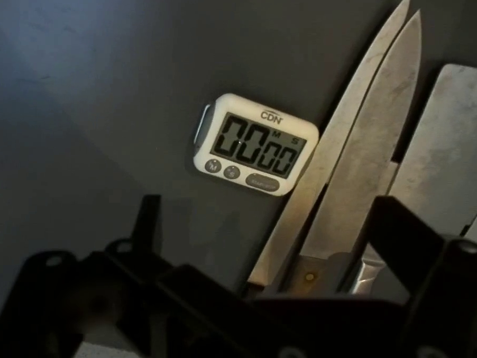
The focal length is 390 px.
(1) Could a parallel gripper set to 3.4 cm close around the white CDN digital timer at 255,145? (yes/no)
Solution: No.
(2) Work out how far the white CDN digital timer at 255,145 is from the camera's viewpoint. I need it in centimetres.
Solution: 28.0 cm.
